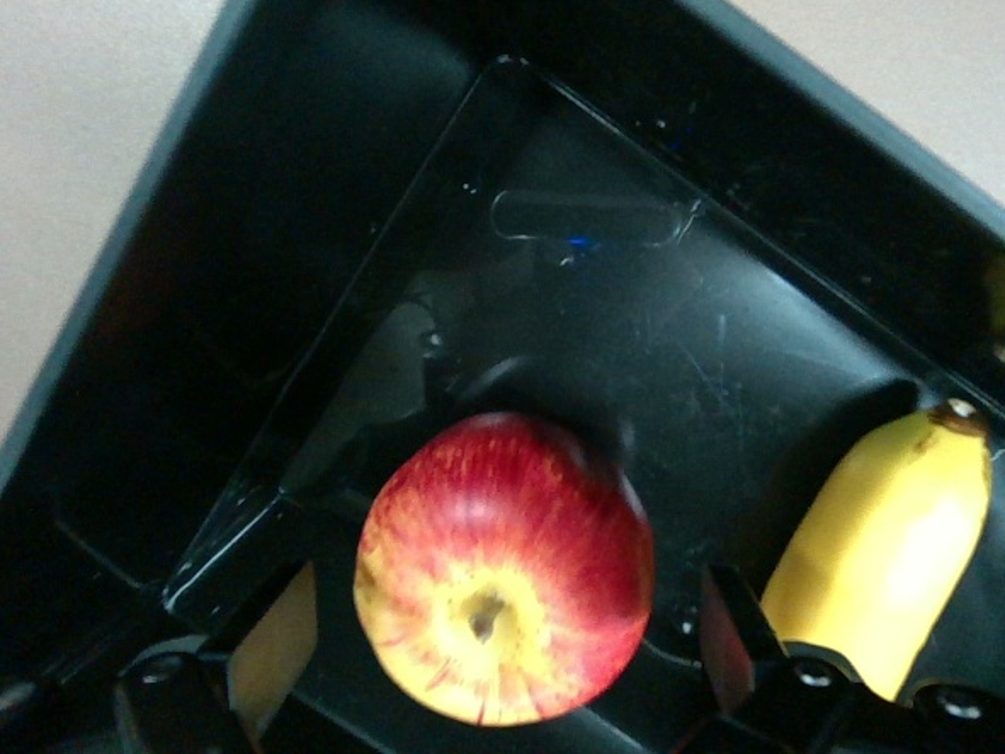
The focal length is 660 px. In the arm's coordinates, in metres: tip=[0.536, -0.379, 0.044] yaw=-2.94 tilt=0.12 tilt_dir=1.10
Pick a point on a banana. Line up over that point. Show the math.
Banana: pixel (885, 552)
Going straight down, the gripper lands at: (508, 602)
Error right in the image ≈ 0.097 m
Error up in the image ≈ 0.008 m
Image right, in the arm's axes = (cos(yaw), sin(yaw)) = (cos(-2.94), sin(-2.94)) = (-0.980, -0.200)
Image up, in the arm's axes = (-sin(yaw), cos(yaw)) = (0.200, -0.980)
Move = error right × image right + error up × image up = 0.097 × (-0.980, -0.200) + 0.008 × (0.200, -0.980) = (-0.093, -0.027) m
New position = tip + move = (0.536, -0.379) + (-0.093, -0.027) = (0.443, -0.406) m
Distance to move = √((-0.093)² + (-0.027)²) = 0.097 m
Already lined up (within 0.02 m)? 0.097 ≥ 0.02, so no
